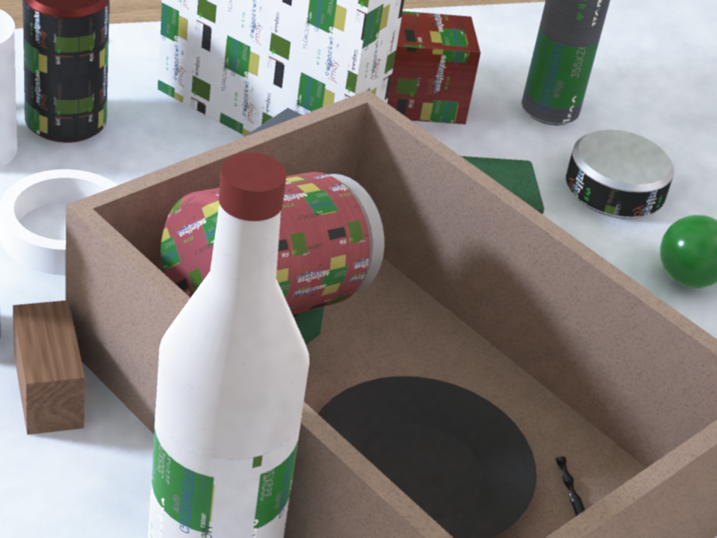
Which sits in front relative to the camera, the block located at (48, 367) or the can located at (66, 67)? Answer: The block
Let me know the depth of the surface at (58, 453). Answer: 92.2 cm
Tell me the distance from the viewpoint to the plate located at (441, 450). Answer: 95.9 cm
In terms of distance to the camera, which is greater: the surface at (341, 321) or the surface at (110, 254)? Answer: The surface at (341, 321)
